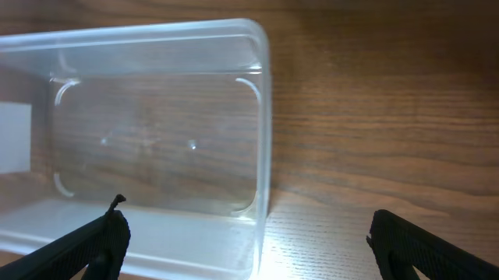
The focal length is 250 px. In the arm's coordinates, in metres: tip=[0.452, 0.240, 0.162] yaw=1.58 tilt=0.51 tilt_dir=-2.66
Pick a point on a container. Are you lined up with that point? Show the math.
Container: pixel (136, 101)
Where the gripper would land: (288, 176)
Error right in the image ~ -0.180 m
Error up in the image ~ 0.084 m
Image right, in the arm's axes = (cos(yaw), sin(yaw)) = (cos(1.58), sin(1.58)) = (-0.009, 1.000)
Image up, in the arm's axes = (-sin(yaw), cos(yaw)) = (-1.000, -0.009)
Move = error right * image right + error up * image up = -0.180 * (-0.009, 1.000) + 0.084 * (-1.000, -0.009) = (-0.082, -0.181) m
Goal = tip + move = (0.452, 0.240) + (-0.082, -0.181) = (0.370, 0.059) m
Distance to move = sqrt((-0.082)**2 + (-0.181)**2) = 0.199 m
Lined up (within 0.02 m)? 0.199 >= 0.02, so no
